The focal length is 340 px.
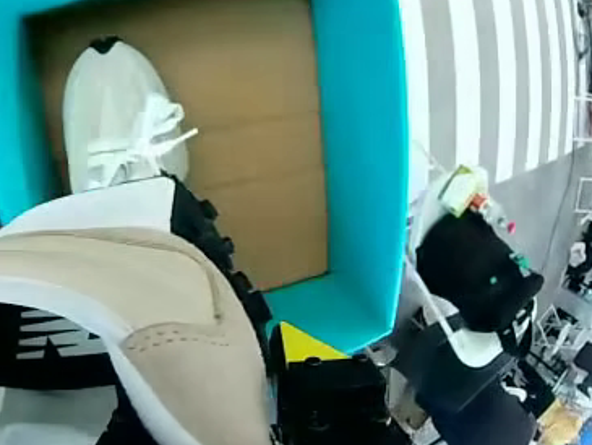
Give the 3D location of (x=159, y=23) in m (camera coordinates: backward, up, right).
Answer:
(-0.262, 0.186, -0.124)

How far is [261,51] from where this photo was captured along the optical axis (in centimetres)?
31.1

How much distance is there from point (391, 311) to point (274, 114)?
0.235m

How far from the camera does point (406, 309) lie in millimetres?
1861

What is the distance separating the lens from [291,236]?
1.332 feet

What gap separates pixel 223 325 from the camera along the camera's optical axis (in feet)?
0.282

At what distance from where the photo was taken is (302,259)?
1.396 feet

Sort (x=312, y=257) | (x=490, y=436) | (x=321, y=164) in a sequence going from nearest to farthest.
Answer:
1. (x=321, y=164)
2. (x=312, y=257)
3. (x=490, y=436)

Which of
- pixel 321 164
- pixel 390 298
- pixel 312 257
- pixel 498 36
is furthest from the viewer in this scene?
pixel 498 36

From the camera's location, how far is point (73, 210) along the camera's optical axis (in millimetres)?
105

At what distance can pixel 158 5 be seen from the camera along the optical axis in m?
0.254

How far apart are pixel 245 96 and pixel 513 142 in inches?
84.41

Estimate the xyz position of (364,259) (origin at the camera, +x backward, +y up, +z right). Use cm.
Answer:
(-36.3, -4.0, 7.4)

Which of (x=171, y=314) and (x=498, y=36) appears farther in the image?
(x=498, y=36)

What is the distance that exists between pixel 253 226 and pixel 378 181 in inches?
5.91

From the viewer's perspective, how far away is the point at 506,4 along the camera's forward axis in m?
1.457

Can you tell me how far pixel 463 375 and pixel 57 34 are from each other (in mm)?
1277

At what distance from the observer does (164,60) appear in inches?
10.92

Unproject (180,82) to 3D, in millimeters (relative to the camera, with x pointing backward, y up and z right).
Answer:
(-291, 133, -107)

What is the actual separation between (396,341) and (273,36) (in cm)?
198.1

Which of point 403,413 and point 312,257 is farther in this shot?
point 403,413

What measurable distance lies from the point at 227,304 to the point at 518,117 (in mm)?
2346

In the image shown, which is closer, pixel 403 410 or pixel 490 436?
pixel 490 436
